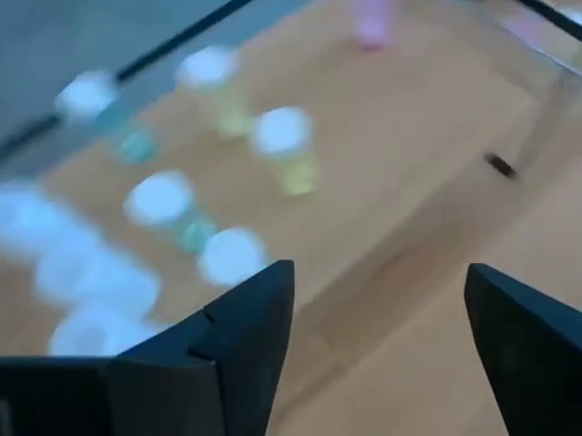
<question>Suppose the white-topped bottle at pixel column 90, row 106 is slid to the left in the camera's view while the gripper stays still. Relative to the gripper, is the white-topped bottle at pixel column 90, row 106 moving away from it or toward it?</question>
<answer>away from it</answer>
<question>Between the claim that the white-topped bottle at pixel column 90, row 106 is further left than the pink bottle at pixel column 379, row 1 and the claim that the pink bottle at pixel column 379, row 1 is further left than the white-topped bottle at pixel column 90, row 106, which is correct, the first claim or the second claim?</question>
<answer>the first claim</answer>
<question>In a left-right mirrored copy of the photo, which side of the yellow bottle at pixel column 282, row 131 is the pink bottle at pixel column 379, row 1 on, left or right?</question>
<answer>left</answer>
<question>Once the picture is rotated 180 degrees, which would have the smaller top-origin y pixel value, the yellow bottle at pixel column 282, row 131 or the pink bottle at pixel column 379, row 1?</question>
<answer>the yellow bottle</answer>
